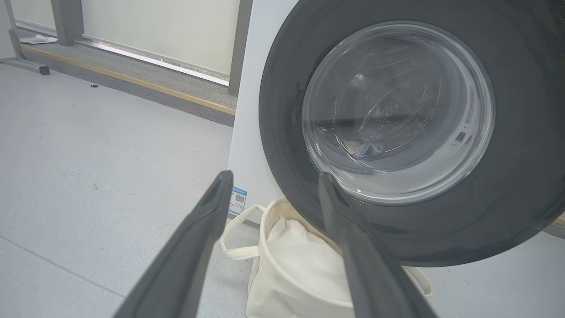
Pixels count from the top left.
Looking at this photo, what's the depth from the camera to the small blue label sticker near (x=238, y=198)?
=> around 26.5 inches
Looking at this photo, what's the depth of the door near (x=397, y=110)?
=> around 18.9 inches
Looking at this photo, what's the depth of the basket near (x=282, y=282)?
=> around 16.0 inches
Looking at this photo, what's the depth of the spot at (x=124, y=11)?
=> around 57.7 inches
